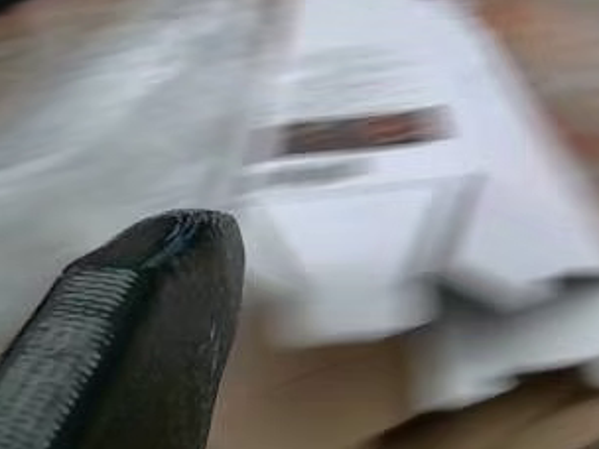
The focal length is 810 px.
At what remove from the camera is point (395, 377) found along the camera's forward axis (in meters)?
0.203

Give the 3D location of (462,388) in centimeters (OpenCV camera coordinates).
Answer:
(3.9, 3.9, 18.9)

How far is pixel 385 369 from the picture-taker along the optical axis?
0.205m

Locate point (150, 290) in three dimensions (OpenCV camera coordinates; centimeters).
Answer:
(-1.3, 0.6, 7.8)

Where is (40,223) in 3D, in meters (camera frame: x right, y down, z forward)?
(-0.074, -0.001, 0.252)

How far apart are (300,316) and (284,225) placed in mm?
26

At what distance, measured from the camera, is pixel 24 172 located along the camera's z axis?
258 millimetres

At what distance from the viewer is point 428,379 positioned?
0.642 ft

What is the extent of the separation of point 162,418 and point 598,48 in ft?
1.294

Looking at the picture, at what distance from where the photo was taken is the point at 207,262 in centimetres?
9.4

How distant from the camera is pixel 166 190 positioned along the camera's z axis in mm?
260

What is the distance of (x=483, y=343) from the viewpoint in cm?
19.6

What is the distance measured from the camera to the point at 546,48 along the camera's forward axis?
425 millimetres

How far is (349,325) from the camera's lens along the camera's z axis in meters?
0.187

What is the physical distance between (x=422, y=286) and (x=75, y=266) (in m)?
0.123

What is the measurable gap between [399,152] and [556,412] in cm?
8.6

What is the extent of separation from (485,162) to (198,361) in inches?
6.19

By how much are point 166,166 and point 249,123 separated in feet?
0.102
